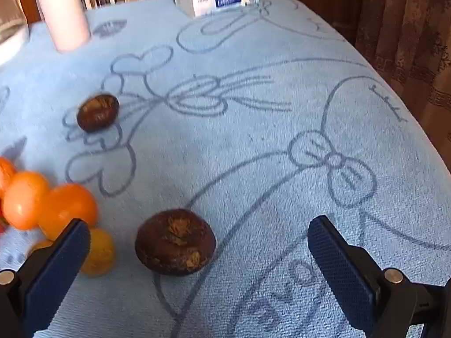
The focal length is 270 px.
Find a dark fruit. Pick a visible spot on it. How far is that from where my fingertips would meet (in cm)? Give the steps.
Where the fingertips would meet: at (200, 216), depth ≈ 12.9 cm
Dark fruit: at (175, 241), depth ≈ 12.7 cm
Forward = object depth - fingertip depth = 12.7 - 12.9 = -0.2 cm
Right of the fingertips ≈ -1.2 cm
Down from the fingertips ≈ 1.3 cm
Distance = √(forward² + right² + down²) = √((-0.2)² + (-1.2)² + 1.3²) = 1.8 cm
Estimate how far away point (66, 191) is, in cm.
15.0
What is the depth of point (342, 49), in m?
0.292
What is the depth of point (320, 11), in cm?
96.5
